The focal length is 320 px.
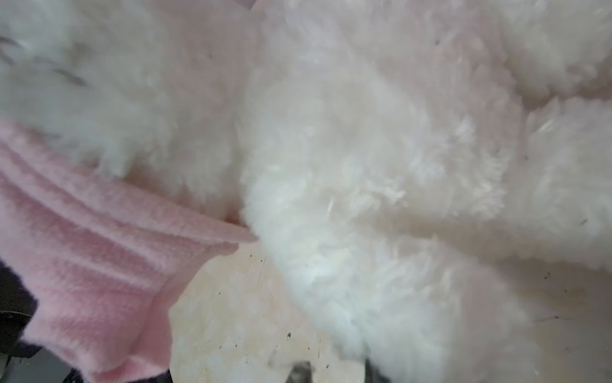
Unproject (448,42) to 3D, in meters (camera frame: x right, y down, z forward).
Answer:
(0.049, -0.047, 0.105)

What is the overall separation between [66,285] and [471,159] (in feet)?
0.44

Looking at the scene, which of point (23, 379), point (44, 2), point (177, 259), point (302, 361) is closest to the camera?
point (44, 2)

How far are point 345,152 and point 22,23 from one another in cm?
8.9

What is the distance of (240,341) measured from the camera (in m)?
0.28

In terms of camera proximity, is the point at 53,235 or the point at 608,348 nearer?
the point at 53,235

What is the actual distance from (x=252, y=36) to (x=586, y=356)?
186 mm

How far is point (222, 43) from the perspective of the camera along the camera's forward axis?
0.11 metres

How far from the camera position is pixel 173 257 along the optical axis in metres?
0.11

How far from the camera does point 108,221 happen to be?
0.10 meters

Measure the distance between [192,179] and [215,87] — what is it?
0.094ft

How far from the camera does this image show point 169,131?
0.329ft

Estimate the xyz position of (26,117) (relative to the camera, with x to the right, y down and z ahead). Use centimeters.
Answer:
(-7.2, -1.8, 9.2)

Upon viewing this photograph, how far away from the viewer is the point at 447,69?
10.3 cm

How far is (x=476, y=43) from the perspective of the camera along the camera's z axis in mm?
109

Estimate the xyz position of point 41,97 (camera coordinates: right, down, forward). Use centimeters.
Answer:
(-6.9, -2.3, 9.2)

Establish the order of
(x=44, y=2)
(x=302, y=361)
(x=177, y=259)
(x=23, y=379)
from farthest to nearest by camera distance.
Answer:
(x=23, y=379) > (x=302, y=361) > (x=177, y=259) > (x=44, y=2)

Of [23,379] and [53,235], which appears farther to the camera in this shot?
[23,379]

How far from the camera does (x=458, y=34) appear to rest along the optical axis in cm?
10.7

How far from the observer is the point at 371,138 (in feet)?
0.33

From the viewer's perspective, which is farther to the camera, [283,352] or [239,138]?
[283,352]

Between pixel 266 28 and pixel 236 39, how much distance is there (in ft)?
0.04

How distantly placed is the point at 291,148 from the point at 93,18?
2.39 inches
